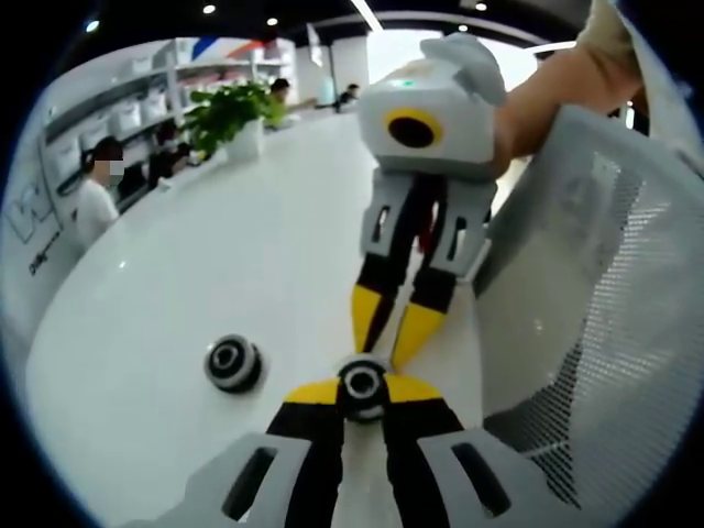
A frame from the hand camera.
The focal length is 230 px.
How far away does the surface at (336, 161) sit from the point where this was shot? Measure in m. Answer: roughly 0.488 m
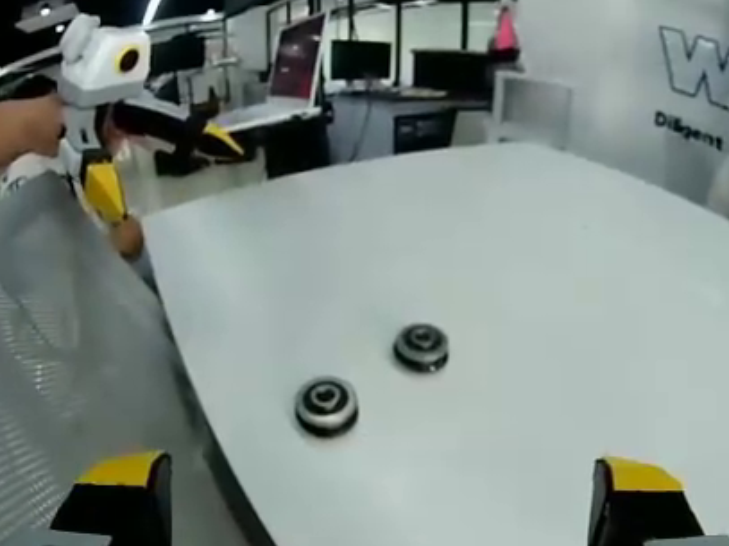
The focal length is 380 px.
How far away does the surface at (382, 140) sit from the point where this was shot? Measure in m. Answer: roughly 2.120 m
